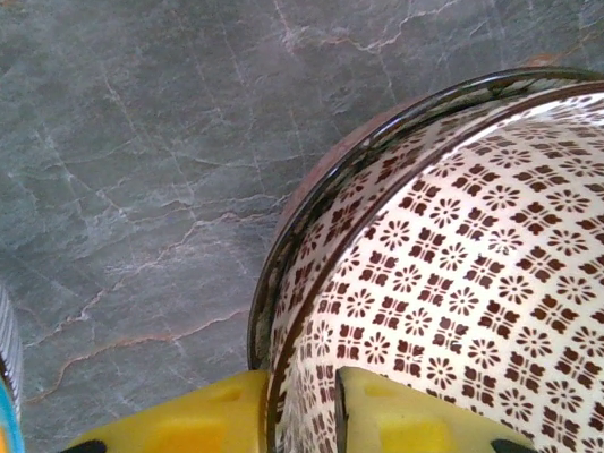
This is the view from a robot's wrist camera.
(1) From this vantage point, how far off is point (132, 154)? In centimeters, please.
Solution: 12.8 cm.
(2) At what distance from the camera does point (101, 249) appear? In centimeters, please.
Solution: 13.7 cm.
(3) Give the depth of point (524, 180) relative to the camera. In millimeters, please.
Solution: 129 mm.
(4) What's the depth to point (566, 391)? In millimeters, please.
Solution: 134 mm.
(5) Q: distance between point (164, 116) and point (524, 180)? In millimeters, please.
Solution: 105 mm.
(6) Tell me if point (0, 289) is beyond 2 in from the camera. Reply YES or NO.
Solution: YES.
